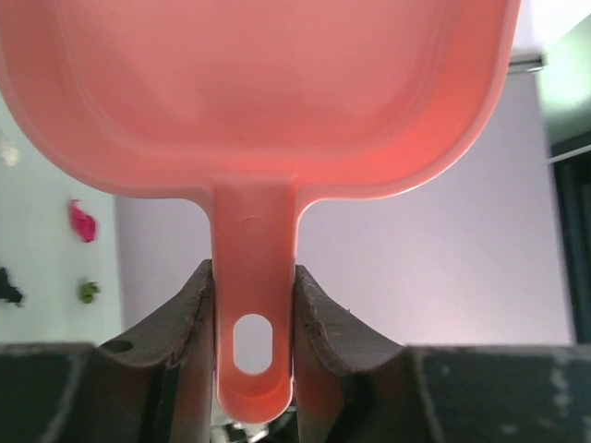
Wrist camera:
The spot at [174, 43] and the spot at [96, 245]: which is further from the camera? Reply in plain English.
The spot at [96, 245], I'd say.
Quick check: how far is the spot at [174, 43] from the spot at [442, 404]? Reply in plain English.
I'd say 12.8 centimetres.
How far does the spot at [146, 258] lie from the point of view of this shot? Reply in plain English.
I'd estimate 86.0 centimetres.
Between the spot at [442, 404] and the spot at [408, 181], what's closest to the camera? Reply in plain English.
The spot at [442, 404] sits closer.
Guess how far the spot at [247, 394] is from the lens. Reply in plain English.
It's roughly 12.8 centimetres from the lens.
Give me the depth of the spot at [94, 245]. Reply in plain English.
Somewhere near 72.7 centimetres.
